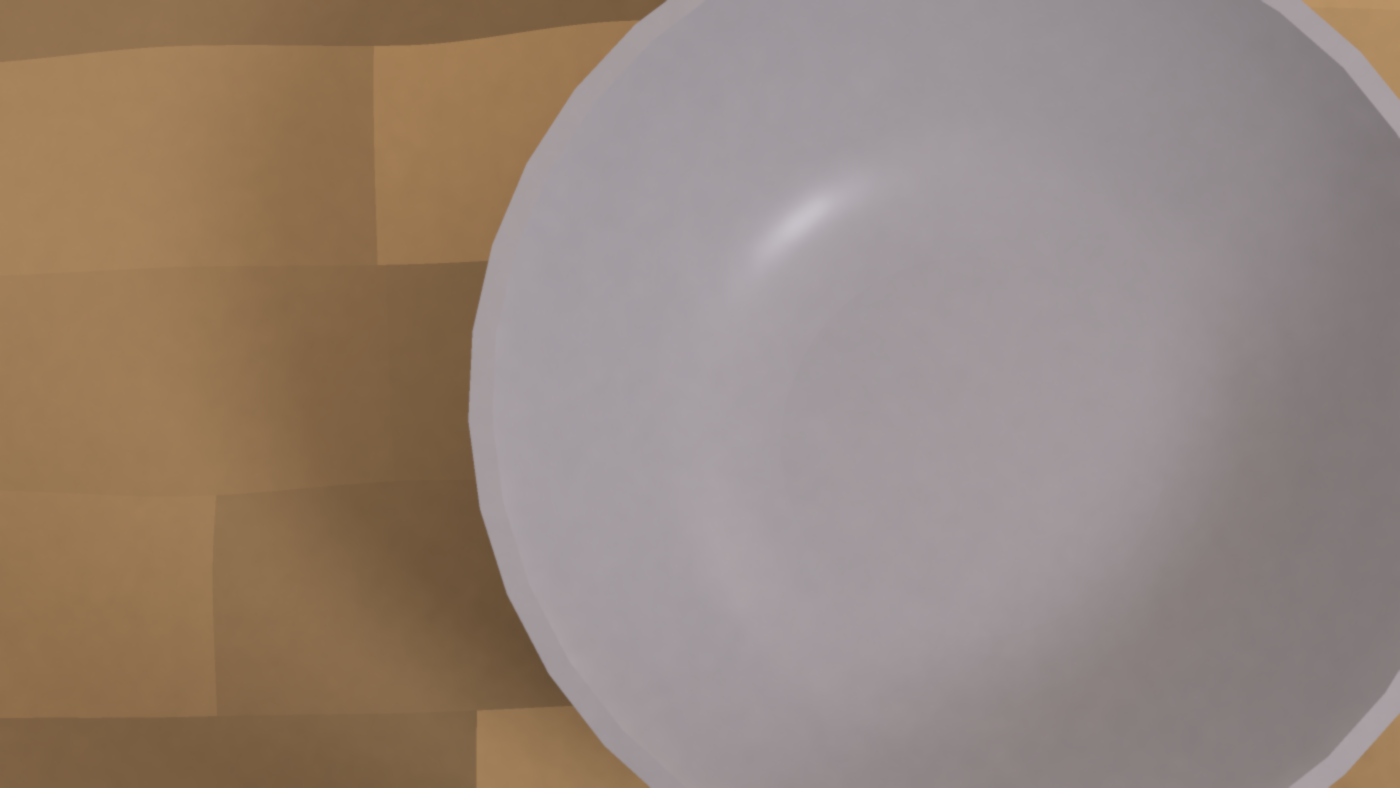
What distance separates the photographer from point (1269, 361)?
2.567 ft

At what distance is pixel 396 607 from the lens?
0.786 m

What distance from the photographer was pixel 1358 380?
0.773 metres

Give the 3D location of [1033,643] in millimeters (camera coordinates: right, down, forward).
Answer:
(44, 33, 781)

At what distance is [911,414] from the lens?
0.786 metres

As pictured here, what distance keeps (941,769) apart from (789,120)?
8.7 centimetres

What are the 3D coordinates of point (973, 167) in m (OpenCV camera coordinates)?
(0.036, -0.030, 0.789)

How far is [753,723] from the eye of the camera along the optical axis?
0.768 metres

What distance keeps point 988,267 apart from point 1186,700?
0.211 feet

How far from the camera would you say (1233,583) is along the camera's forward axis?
2.555 feet

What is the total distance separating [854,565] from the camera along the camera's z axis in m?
0.783

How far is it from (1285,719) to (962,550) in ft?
0.169

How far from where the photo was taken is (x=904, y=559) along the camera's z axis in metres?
0.783

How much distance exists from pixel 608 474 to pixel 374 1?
76 millimetres

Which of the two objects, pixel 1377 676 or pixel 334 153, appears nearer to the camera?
pixel 1377 676

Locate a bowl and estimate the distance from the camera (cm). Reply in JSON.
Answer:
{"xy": [957, 395], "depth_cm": 78.7}
